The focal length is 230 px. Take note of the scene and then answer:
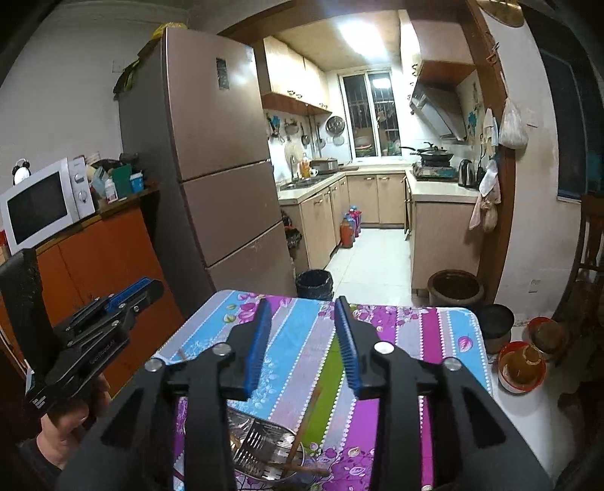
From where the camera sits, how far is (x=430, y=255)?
1432mm

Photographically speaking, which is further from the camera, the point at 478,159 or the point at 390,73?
the point at 390,73

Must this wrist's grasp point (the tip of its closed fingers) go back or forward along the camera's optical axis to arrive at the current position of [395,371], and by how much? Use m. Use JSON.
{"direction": "back", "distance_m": 0.065}

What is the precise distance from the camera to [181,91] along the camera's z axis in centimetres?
62.7

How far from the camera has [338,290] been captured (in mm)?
1917

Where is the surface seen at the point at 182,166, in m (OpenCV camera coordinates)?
(-0.433, -0.299, 0.712)

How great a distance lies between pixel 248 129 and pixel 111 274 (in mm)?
888

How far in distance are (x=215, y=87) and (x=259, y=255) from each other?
32.58 inches

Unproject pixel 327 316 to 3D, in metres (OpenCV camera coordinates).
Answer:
(0.061, 0.164, 0.558)

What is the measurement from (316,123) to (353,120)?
0.555 metres

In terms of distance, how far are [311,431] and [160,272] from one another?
923mm

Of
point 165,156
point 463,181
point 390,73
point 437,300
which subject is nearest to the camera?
point 165,156

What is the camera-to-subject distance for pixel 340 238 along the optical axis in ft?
8.673

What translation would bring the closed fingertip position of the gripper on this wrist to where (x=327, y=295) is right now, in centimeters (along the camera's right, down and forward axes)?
(16.6, 27.4, 144.8)

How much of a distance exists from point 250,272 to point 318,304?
1.831 feet

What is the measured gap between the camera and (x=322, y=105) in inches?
98.17

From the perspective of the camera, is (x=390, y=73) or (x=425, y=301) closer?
(x=425, y=301)

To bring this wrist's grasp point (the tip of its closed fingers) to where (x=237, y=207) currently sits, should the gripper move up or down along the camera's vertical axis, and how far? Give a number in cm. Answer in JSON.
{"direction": "up", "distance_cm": 22.3}

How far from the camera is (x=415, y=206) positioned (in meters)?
1.329

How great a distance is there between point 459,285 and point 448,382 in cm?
159.3

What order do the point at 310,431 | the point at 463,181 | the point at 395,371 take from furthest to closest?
1. the point at 463,181
2. the point at 310,431
3. the point at 395,371

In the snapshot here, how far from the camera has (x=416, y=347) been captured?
41.2cm

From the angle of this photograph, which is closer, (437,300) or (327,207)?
(437,300)

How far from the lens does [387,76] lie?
8.036ft

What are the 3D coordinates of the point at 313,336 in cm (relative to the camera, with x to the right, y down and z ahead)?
(2.3, 19.7, 50.2)

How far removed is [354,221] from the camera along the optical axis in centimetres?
270.0

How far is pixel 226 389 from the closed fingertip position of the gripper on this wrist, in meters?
0.073
